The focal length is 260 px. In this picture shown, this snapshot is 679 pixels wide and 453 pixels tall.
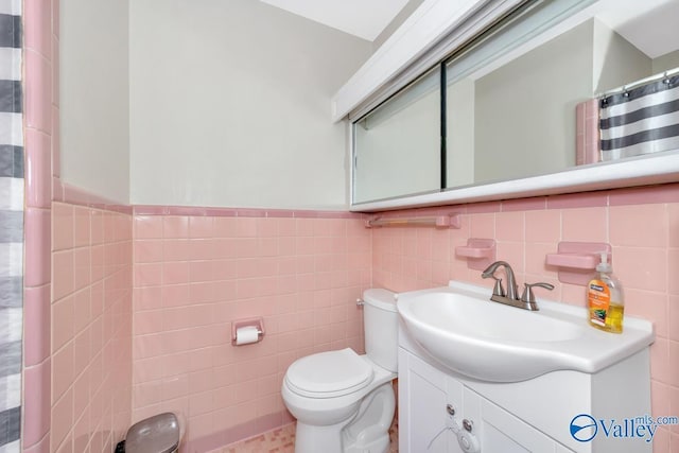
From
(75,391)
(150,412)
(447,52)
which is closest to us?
(75,391)

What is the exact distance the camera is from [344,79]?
168cm

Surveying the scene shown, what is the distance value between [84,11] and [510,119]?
4.52 ft

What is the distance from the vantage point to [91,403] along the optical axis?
689mm

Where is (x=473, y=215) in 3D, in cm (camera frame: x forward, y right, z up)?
(110, 56, 4)

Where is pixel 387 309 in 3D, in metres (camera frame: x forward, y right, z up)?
(1.31, 0.24, -0.41)

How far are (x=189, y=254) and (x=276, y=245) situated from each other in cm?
42

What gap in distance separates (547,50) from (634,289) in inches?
29.9

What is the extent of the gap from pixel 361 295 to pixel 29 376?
145 centimetres

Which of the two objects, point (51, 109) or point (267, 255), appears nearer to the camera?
point (51, 109)

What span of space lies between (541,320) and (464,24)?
3.23 ft

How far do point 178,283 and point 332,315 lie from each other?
2.81 feet

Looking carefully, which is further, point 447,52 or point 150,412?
point 150,412

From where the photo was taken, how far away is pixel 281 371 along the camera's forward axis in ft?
4.77

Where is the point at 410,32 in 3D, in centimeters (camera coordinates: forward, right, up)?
(102, 27, 75)

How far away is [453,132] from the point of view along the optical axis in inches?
43.8

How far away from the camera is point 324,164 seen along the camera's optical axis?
1.62 metres

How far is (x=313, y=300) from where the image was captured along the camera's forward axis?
1.56 metres

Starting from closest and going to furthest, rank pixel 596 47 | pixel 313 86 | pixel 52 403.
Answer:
pixel 52 403
pixel 596 47
pixel 313 86

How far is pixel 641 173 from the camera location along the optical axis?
56cm

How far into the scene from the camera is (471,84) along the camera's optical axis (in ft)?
3.49

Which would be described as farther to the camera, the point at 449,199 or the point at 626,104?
the point at 449,199

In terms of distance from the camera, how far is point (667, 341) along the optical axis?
2.09ft
